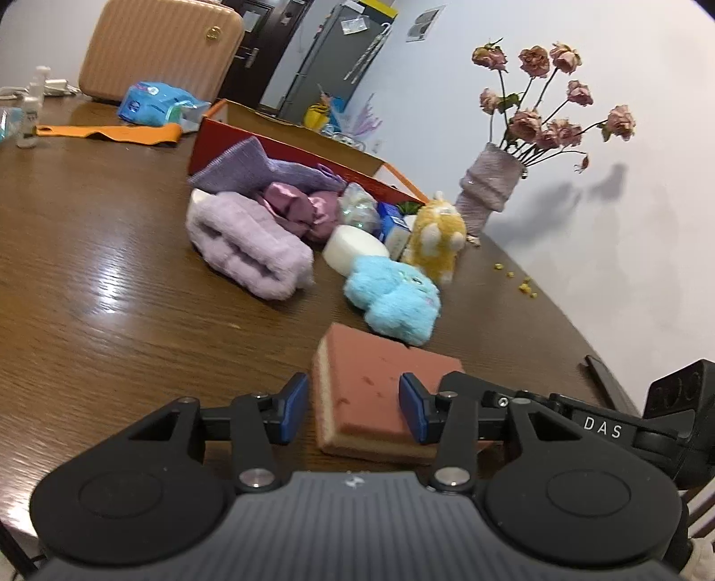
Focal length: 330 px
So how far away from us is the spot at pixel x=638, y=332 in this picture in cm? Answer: Somewhere near 52.7 cm.
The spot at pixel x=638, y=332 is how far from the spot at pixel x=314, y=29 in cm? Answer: About 479.3 cm.
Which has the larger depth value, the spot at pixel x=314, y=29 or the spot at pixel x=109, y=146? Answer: Looks like the spot at pixel x=314, y=29.
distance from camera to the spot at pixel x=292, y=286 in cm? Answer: I'd say 21.8 cm.
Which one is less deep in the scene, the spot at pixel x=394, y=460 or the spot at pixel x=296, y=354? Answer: the spot at pixel x=394, y=460
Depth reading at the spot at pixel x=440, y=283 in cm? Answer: That's 35.0 cm.
